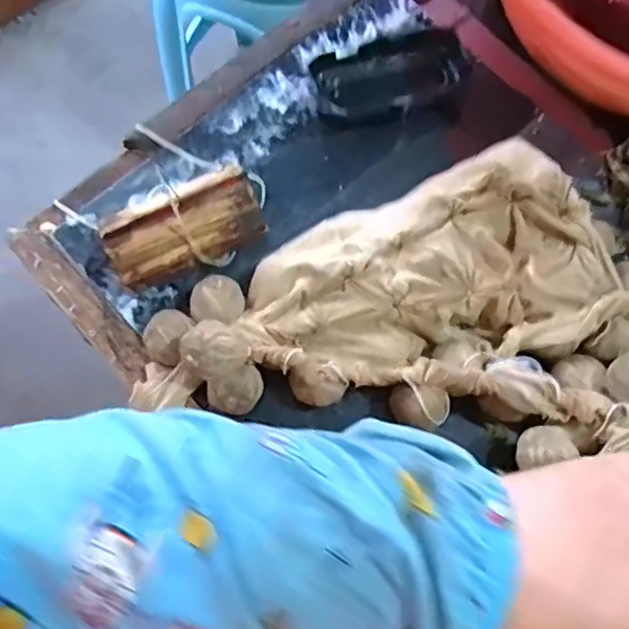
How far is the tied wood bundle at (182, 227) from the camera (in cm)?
40.0
